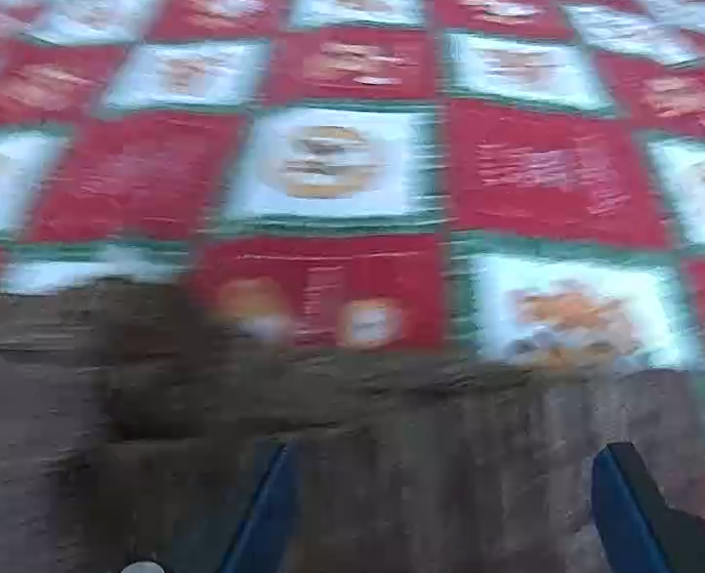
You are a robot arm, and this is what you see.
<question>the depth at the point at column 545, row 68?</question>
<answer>Around 32.7 centimetres</answer>
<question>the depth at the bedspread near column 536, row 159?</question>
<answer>Around 26.4 centimetres</answer>
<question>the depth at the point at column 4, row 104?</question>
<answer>Around 31.2 centimetres</answer>
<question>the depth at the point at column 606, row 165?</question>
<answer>Around 26.5 centimetres</answer>
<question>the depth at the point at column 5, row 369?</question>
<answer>Around 18.3 centimetres</answer>
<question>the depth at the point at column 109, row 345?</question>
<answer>Around 18.9 centimetres</answer>
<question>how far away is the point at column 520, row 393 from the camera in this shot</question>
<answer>Around 16.3 centimetres</answer>
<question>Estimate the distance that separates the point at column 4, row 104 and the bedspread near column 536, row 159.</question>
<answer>Around 29.0 centimetres</answer>
